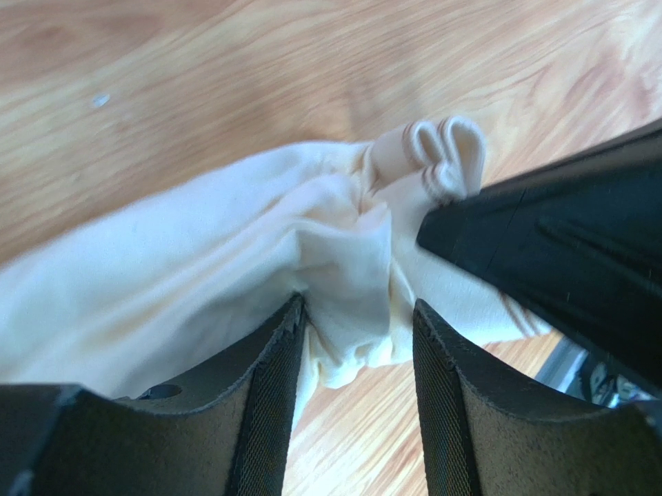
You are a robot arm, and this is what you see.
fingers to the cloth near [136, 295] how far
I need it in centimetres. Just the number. 7
